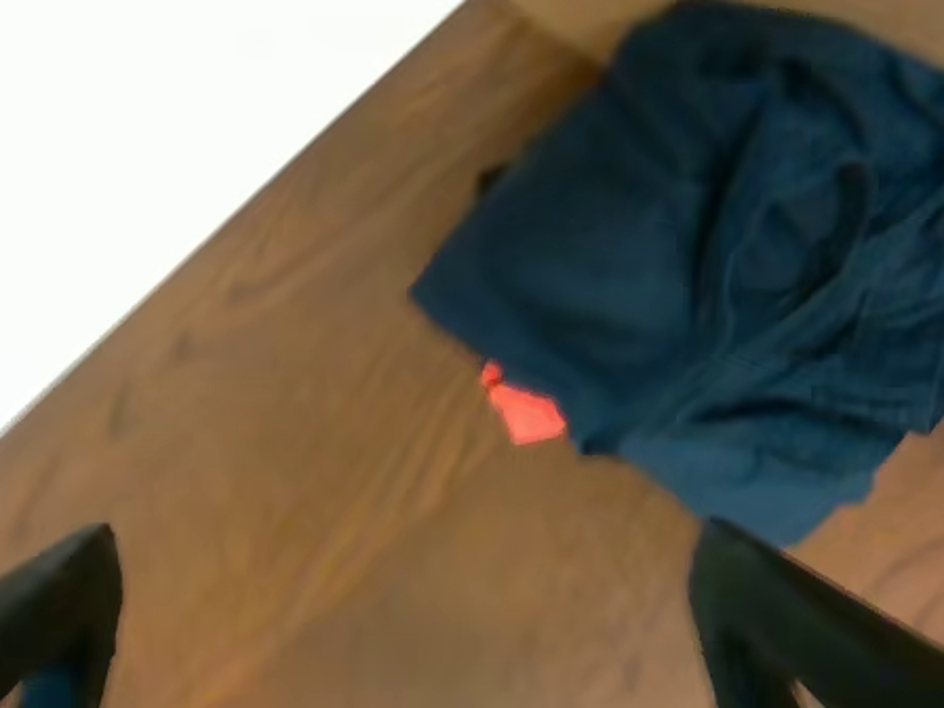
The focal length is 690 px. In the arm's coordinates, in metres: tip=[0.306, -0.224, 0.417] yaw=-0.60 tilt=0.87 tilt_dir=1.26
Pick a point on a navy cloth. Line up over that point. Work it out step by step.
Navy cloth: pixel (746, 266)
Spot straight below the gripper: (597, 602)
Gap right in the picture ~ 0.108 m
Gap up in the picture ~ 0.175 m
Picture right, in the arm's axes = (cos(yaw), sin(yaw)) = (cos(-0.60), sin(-0.60)) = (0.825, -0.565)
Picture up, in the arm's axes = (-sin(yaw), cos(yaw)) = (0.565, 0.825)
Move = gap right * picture right + gap up * picture up = 0.108 * (0.825, -0.565) + 0.175 * (0.565, 0.825) = (0.188, 0.083) m
New position = tip + move = (0.306, -0.224) + (0.188, 0.083) = (0.494, -0.141) m
Distance to move = sqrt(0.188**2 + 0.083**2) = 0.206 m
Lined up to begin with (within 0.02 m)? 0.206 >= 0.02, so no
